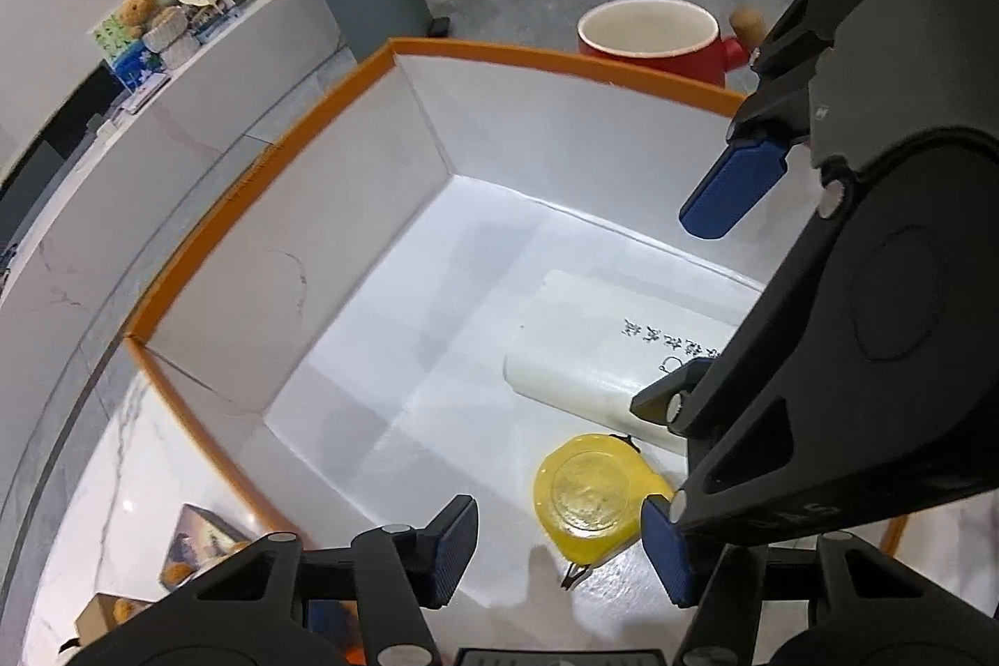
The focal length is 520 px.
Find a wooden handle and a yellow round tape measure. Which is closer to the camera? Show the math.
Wooden handle: pixel (748, 28), depth ~ 23.2 cm
Yellow round tape measure: pixel (590, 496), depth ~ 20.4 cm
Depths: 20.4 < 23.2
Closer to the camera: yellow round tape measure
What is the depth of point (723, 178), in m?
0.15
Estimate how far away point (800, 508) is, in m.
0.07
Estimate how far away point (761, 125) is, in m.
0.13
